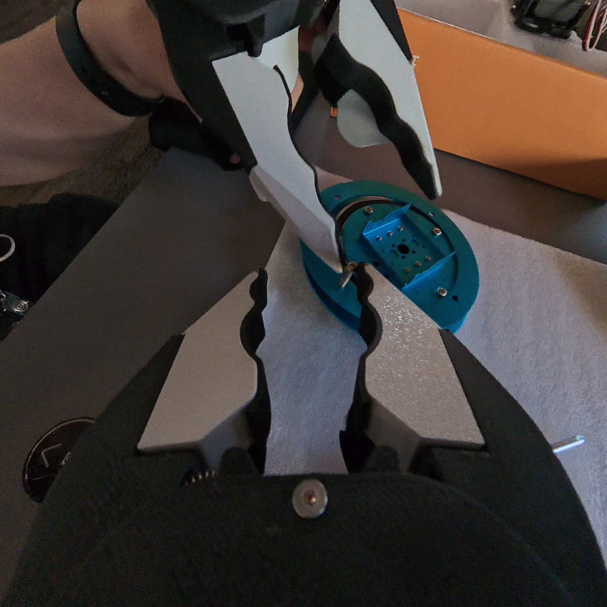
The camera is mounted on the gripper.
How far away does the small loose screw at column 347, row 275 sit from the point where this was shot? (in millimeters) approx. 158 millimeters
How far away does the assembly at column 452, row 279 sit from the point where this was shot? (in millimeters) approx. 181 millimeters
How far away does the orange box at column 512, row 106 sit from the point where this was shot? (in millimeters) approx. 220 millimeters
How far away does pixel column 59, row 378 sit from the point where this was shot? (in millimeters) approx. 154 millimeters
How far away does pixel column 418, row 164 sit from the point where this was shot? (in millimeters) approx. 150 millimeters
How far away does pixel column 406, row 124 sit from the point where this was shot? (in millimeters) approx. 140 millimeters
